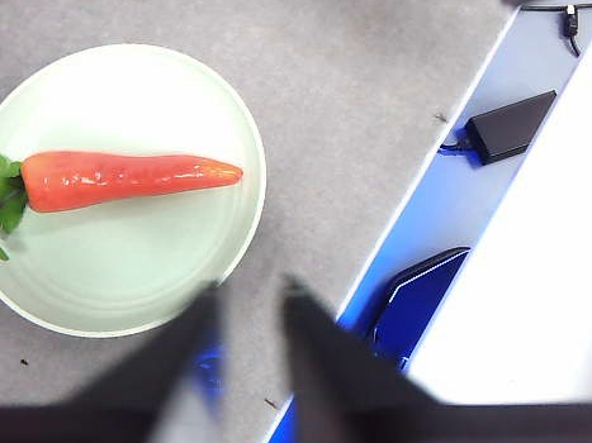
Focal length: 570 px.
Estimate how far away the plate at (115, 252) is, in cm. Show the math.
Actual size: about 19.5 cm
Edges: (110, 336), (128, 44)
Apparent size = sqrt((128 - 110)^2 + (336 - 44)^2) = 293 px
Distance = focal length * actual size / apparent size = 570 * 19.5 / 293 = 37.9 cm
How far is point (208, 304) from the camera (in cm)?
11.4
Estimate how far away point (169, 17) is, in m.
0.44
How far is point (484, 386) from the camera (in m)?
0.30
